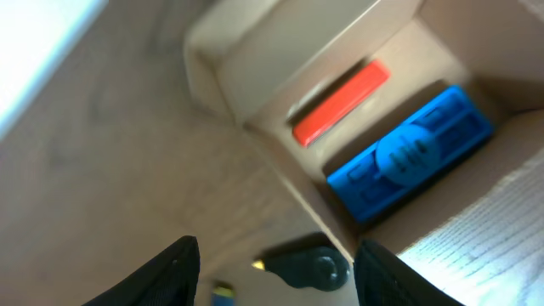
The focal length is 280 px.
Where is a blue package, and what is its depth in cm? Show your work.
Location: (446, 127)
Edges: (344, 204), (474, 108)
Apparent size = √((474 − 344)² + (204 − 108)²) = 162 px
Actual size ≈ 13.9 cm
Distance = focal length × actual size ÷ apparent size = 280 × 13.9 ÷ 162 = 24.0 cm
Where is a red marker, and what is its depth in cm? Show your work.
Location: (363, 84)
Edges: (297, 139), (384, 67)
Apparent size = √((384 − 297)² + (139 − 67)²) = 113 px
Actual size ≈ 9.8 cm
Distance = focal length × actual size ÷ apparent size = 280 × 9.8 ÷ 113 = 24.3 cm
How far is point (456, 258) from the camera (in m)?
0.255
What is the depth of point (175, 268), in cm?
7.6
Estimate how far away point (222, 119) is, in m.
0.304
